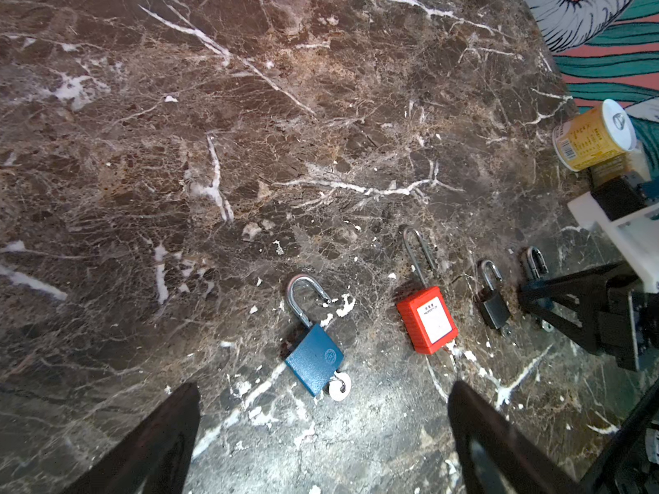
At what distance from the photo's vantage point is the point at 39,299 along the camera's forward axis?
0.165m

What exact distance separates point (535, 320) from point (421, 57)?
33.7 centimetres

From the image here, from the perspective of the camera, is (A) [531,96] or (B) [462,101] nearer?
(B) [462,101]

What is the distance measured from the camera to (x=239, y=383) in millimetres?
200

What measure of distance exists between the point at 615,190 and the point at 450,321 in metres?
0.171

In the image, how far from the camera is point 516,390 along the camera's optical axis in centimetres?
30.0

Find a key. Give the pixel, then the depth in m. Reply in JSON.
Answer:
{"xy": [340, 387], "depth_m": 0.220}

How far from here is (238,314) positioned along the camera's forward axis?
209 millimetres

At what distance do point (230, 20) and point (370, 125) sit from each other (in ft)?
0.550

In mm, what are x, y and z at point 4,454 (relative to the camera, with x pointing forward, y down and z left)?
(147, 106, 177)

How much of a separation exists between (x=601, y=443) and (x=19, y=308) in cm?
55.2

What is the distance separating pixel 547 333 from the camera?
338mm

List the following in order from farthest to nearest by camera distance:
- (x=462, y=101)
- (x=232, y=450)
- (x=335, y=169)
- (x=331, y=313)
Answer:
(x=462, y=101), (x=335, y=169), (x=331, y=313), (x=232, y=450)

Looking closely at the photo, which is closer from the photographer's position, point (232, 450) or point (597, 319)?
point (232, 450)

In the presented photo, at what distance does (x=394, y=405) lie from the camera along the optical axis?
0.243 meters

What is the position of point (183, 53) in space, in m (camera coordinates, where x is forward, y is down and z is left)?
(0.234, -0.159, 0.129)

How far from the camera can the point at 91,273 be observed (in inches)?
7.02

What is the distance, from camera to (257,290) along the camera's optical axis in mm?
218
